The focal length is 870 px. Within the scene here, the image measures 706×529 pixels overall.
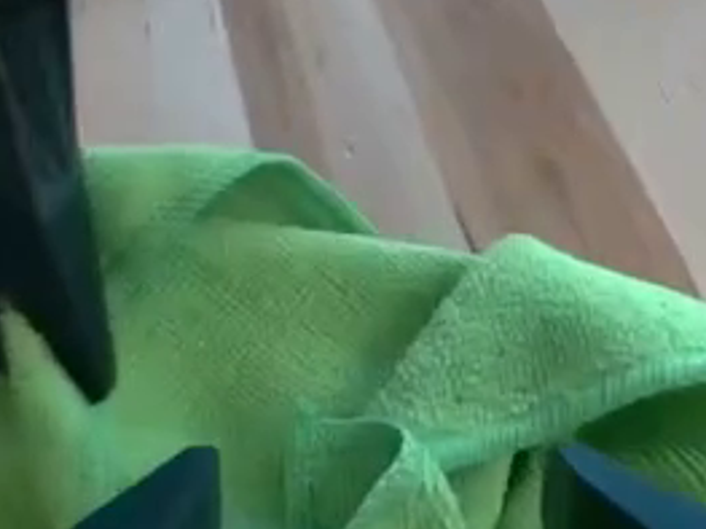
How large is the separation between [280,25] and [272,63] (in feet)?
0.05

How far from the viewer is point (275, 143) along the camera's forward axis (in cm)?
23.7

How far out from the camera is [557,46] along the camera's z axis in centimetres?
24.2

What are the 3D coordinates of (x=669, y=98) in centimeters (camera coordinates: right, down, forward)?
(7.9, -4.1, 22.7)

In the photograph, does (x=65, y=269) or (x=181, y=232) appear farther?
(x=181, y=232)

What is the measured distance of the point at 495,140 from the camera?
0.744ft

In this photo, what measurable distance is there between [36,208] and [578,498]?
0.300ft

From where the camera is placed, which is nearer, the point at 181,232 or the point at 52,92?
the point at 52,92

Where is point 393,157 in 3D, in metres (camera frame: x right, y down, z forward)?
(0.010, -0.027, 0.228)

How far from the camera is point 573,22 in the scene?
24.6 cm

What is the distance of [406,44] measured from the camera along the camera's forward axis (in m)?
0.25

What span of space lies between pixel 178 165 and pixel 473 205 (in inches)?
3.17

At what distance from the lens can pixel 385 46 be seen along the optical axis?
0.824 ft

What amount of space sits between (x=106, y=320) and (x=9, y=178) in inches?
1.25

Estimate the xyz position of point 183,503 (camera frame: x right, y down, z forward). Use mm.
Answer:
(-17, 24, 84)

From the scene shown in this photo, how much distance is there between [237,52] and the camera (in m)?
0.26

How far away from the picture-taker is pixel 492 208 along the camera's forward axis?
215mm

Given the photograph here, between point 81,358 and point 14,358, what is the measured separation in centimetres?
1.2

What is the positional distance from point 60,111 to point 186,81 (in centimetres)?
11.9

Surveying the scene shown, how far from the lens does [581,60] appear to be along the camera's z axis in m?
0.24
